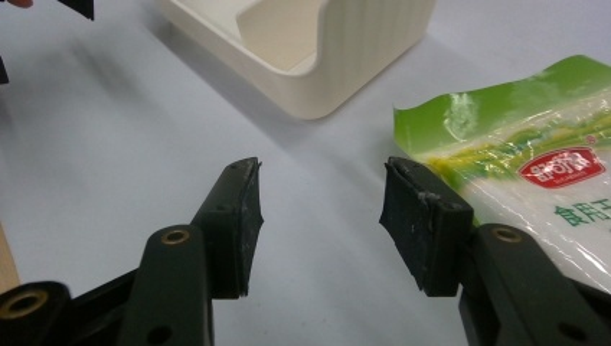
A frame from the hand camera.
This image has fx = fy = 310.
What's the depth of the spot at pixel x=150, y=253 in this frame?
About 6.4cm.

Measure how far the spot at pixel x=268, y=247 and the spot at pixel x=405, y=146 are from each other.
About 9.2cm.

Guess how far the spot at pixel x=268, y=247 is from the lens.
About 17.1cm.

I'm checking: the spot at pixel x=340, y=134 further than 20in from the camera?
No.

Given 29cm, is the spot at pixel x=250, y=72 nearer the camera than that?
Yes.

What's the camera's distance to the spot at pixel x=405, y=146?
About 16.8cm.

